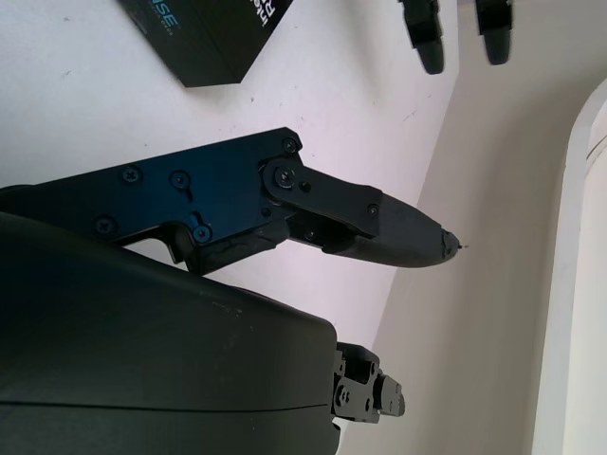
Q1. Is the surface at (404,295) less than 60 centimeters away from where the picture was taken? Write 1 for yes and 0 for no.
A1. 0

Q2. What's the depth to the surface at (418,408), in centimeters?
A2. 80.4 centimeters from the camera.

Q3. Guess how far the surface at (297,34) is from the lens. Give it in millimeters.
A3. 310 millimeters, roughly.

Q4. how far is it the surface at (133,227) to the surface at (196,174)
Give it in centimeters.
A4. I get 1.7 centimeters.

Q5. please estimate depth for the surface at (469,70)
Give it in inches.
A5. The surface at (469,70) sits about 43.2 inches away.

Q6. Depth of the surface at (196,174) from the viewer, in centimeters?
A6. The depth is 8.2 centimeters.

